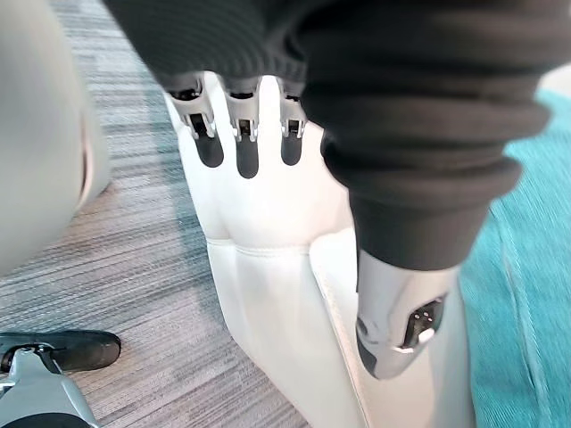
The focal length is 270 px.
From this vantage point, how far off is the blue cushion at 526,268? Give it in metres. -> 0.197 metres from the camera.
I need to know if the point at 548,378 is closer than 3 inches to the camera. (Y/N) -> N
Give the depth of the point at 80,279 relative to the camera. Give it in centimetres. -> Its depth is about 49.2 centimetres.
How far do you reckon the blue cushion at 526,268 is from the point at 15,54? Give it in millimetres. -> Just about 357 millimetres.
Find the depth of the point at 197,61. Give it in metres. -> Roughly 0.068 metres from the viewpoint.
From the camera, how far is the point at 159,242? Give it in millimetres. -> Estimated at 560 millimetres.
